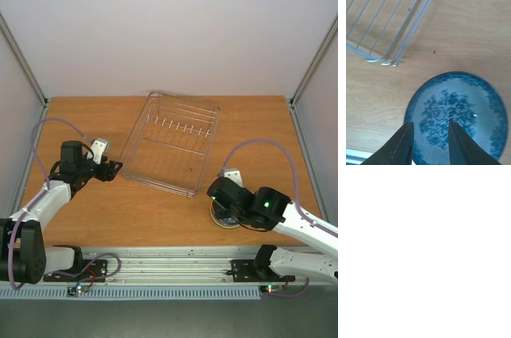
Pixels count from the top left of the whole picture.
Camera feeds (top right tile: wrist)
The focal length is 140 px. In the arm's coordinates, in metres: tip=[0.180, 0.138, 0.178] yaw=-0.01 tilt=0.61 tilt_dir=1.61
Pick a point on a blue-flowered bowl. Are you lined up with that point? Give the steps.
Blue-flowered bowl: pixel (472, 110)
Where the gripper would land if lowered vertically: (433, 117)
Error right in the image ~ 0.053 m
Error up in the image ~ 0.010 m
Image right, in the arm's axes = (cos(yaw), sin(yaw)) = (cos(-0.01), sin(-0.01)) = (1.000, -0.010)
Image up, in the arm's axes = (-sin(yaw), cos(yaw)) = (0.010, 1.000)
Move = error right * image right + error up * image up = 0.053 * (1.000, -0.010) + 0.010 * (0.010, 1.000) = (0.053, 0.009) m
New position = tip + move = (0.180, 0.138) + (0.053, 0.009) = (0.233, 0.147) m
Distance to move = sqrt(0.053**2 + 0.009**2) = 0.054 m
Lined up (within 0.02 m)? 0.054 >= 0.02, so no
